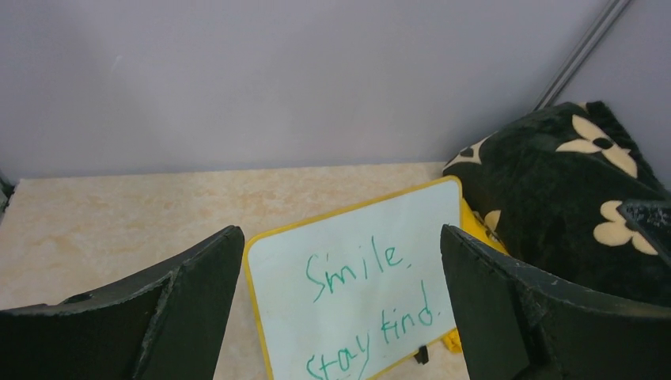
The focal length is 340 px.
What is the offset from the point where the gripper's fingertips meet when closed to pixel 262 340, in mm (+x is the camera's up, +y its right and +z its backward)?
(-162, -95, -260)

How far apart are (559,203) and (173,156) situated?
2.519 feet

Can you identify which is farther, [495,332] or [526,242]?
[526,242]

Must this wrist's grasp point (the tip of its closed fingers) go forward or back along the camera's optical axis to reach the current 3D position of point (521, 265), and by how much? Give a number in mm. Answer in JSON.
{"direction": "back", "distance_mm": 51}

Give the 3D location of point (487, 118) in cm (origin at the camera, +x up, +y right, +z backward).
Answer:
(18.8, 38.5, -89.3)

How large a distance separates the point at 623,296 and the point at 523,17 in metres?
0.550

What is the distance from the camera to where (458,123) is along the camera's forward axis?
87.6 cm

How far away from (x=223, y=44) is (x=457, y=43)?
0.456 metres

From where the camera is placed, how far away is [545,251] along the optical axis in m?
0.641

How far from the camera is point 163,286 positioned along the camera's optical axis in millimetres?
83

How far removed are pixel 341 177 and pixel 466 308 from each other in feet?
2.359

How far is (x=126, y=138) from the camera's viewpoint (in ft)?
2.139

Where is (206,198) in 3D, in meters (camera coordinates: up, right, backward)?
(-0.017, -0.280, -0.708)

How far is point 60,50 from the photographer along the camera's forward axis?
1.680ft

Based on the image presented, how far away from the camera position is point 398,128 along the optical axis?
83.3 centimetres

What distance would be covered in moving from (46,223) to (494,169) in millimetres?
871

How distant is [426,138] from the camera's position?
0.888m

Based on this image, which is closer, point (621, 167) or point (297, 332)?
point (297, 332)

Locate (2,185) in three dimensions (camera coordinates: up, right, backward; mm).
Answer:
(8, -635, -636)

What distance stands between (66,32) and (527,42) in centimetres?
85.1

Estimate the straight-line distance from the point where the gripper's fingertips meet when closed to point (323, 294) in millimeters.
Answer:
315

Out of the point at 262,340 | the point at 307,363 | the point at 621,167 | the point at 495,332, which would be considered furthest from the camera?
the point at 621,167

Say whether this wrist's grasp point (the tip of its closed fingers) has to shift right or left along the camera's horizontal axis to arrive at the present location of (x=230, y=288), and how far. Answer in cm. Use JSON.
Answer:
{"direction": "left", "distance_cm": 4.3}

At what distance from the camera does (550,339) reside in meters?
0.070

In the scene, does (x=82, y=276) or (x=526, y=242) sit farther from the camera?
(x=526, y=242)

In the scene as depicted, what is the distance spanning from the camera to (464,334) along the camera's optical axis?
0.119 m

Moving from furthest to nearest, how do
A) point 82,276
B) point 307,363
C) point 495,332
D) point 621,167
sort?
point 621,167 → point 82,276 → point 307,363 → point 495,332
